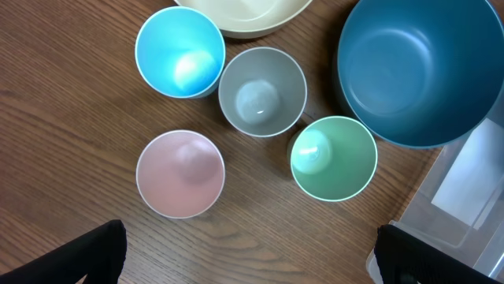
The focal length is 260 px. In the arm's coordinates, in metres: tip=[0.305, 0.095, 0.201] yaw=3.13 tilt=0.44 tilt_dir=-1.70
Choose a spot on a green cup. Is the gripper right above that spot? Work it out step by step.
Green cup: at (331, 151)
Going straight down, the gripper lands at: (243, 167)
Gap right in the picture ≈ 0.106 m
Gap up in the picture ≈ 0.020 m
Picture right, in the arm's axes = (cos(yaw), sin(yaw)) = (cos(3.13), sin(3.13)) = (-1.000, 0.012)
Picture up, in the arm's axes = (-sin(yaw), cos(yaw)) = (-0.012, -1.000)
Move = gap right × picture right + gap up × picture up = 0.106 × (-1.000, 0.012) + 0.020 × (-0.012, -1.000) = (-0.106, -0.019) m
Goal = tip + move = (0.305, 0.095) + (-0.106, -0.019) = (0.199, 0.076) m
Length of the move = √((-0.106)² + (-0.019)²) = 0.108 m
Lined up (within 0.02 m)? 0.108 ≥ 0.02, so no
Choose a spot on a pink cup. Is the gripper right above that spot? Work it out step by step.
Pink cup: at (181, 173)
Going straight down, the gripper lands at: (243, 167)
Gap right in the picture ≈ -0.071 m
Gap up in the picture ≈ -0.006 m
Picture right, in the arm's axes = (cos(yaw), sin(yaw)) = (cos(3.13), sin(3.13)) = (-1.000, 0.012)
Picture up, in the arm's axes = (-sin(yaw), cos(yaw)) = (-0.012, -1.000)
Move = gap right × picture right + gap up × picture up = -0.071 × (-1.000, 0.012) + (-0.006) × (-0.012, -1.000) = (0.071, 0.005) m
Goal = tip + move = (0.305, 0.095) + (0.071, 0.005) = (0.376, 0.100) m
Length of the move = √(0.071² + 0.005²) = 0.071 m
Lined up (within 0.02 m)? 0.071 ≥ 0.02, so no
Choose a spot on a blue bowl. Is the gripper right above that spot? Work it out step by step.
Blue bowl: at (179, 47)
Going straight down, the gripper lands at: (243, 167)
Gap right in the picture ≈ -0.071 m
Gap up in the picture ≈ 0.133 m
Picture right, in the arm's axes = (cos(yaw), sin(yaw)) = (cos(3.13), sin(3.13)) = (-1.000, 0.012)
Picture up, in the arm's axes = (-sin(yaw), cos(yaw)) = (-0.012, -1.000)
Move = gap right × picture right + gap up × picture up = -0.071 × (-1.000, 0.012) + 0.133 × (-0.012, -1.000) = (0.069, -0.134) m
Goal = tip + move = (0.305, 0.095) + (0.069, -0.134) = (0.374, -0.039) m
Length of the move = √(0.069² + (-0.134)²) = 0.151 m
Lined up (within 0.02 m)? 0.151 ≥ 0.02, so no
